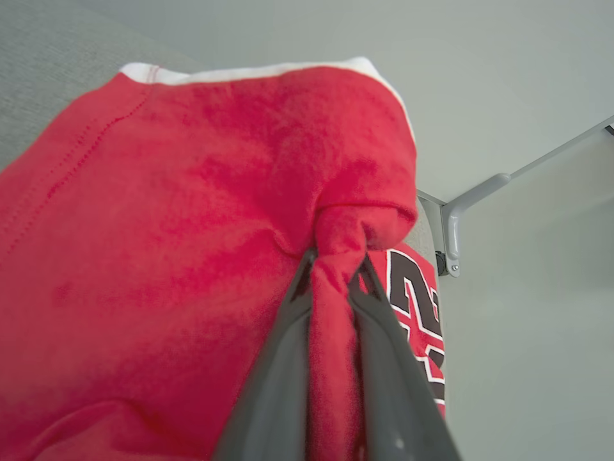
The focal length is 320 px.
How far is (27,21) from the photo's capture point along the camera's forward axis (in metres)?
0.185

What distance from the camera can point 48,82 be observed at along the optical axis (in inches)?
6.86

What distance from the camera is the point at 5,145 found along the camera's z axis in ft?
0.494

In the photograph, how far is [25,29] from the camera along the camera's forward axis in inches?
7.14

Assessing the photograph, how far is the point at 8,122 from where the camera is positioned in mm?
155

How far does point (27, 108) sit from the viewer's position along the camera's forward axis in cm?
16.3

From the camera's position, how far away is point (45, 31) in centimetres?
18.8

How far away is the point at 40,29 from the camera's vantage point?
7.36 inches

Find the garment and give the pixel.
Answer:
(182, 224)
